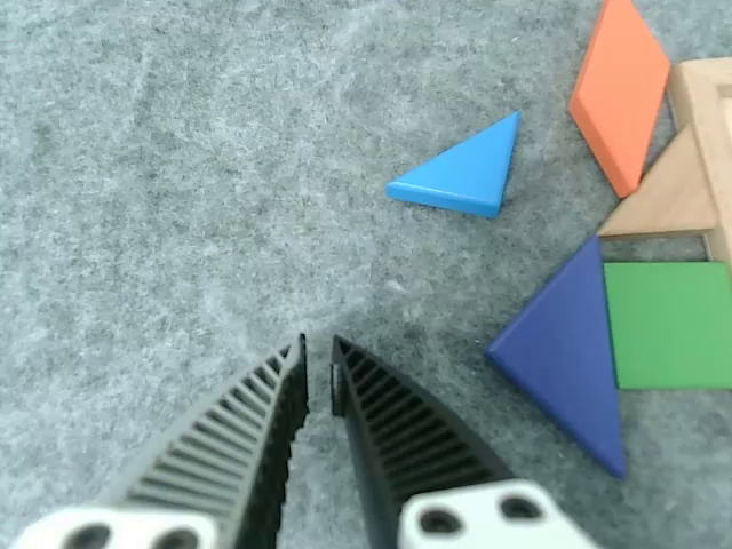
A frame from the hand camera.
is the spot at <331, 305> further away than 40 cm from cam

Nope

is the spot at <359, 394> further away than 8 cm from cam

Yep

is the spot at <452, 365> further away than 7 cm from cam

Yep

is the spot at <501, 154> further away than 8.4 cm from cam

Yep

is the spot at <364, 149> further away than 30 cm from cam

Nope

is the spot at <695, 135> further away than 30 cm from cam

Nope

